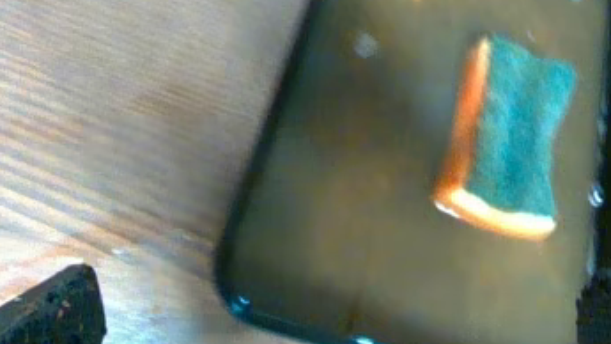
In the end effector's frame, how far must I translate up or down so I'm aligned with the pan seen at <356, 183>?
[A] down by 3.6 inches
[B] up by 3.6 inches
[A] down by 3.6 inches
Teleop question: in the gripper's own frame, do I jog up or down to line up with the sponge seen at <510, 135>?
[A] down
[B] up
[A] down
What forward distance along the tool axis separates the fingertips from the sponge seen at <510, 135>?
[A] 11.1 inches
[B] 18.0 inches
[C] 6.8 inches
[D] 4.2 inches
[C] 6.8 inches
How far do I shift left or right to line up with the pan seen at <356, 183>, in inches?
right by 0.3 inches
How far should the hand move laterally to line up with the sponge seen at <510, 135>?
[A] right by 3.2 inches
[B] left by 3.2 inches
[A] right by 3.2 inches
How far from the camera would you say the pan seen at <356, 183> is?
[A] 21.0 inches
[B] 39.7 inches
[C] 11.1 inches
[C] 11.1 inches
